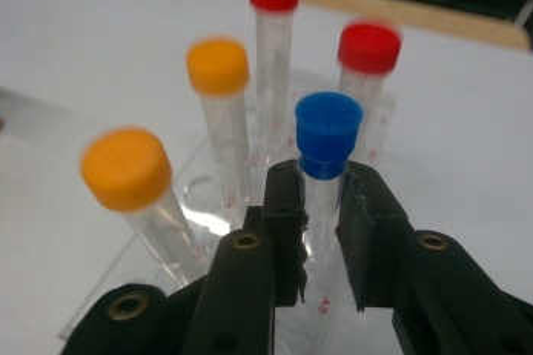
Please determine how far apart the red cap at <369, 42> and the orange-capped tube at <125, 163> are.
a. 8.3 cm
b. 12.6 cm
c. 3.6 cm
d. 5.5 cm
a
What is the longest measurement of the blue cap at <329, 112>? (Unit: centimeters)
2.0 cm
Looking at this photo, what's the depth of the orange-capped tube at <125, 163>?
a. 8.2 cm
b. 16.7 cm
a
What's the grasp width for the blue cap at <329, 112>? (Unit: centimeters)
1.2 cm
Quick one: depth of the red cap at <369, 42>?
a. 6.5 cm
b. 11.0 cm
b
